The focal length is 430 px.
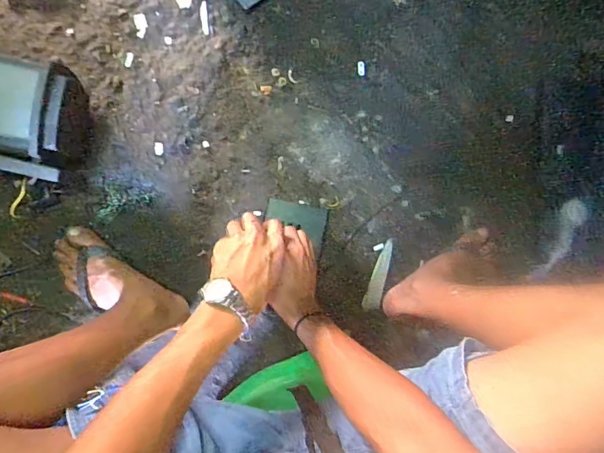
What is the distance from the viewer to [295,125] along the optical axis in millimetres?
811

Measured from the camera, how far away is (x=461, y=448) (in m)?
0.41

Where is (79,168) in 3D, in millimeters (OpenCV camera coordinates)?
(-381, -98, 742)

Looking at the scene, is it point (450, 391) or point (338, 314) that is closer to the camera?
point (450, 391)

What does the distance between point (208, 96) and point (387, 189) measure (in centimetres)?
37.3

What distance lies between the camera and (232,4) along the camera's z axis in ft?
2.62

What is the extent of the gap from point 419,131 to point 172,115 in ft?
1.52

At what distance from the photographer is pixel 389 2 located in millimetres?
855

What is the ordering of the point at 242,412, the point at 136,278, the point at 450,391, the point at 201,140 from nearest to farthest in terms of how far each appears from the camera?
the point at 450,391, the point at 242,412, the point at 136,278, the point at 201,140

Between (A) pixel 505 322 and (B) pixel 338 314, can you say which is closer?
(A) pixel 505 322

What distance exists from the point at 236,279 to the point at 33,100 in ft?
1.31

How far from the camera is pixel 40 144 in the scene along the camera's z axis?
0.62 m

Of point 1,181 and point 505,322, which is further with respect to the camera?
point 1,181

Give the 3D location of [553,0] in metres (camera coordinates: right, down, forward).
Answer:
(0.497, -0.446, 0.878)

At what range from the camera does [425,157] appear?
84.0 cm

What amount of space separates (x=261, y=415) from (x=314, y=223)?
0.30 metres

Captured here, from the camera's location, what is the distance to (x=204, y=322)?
1.443ft

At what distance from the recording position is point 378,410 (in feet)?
1.53

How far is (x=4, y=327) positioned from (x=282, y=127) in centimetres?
59.0

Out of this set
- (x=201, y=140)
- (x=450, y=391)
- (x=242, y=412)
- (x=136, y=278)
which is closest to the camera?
(x=450, y=391)

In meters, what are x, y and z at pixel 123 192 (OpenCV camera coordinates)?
(-0.316, -0.060, 0.769)

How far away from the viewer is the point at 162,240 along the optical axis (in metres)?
0.79

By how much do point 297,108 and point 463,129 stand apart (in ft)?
1.06
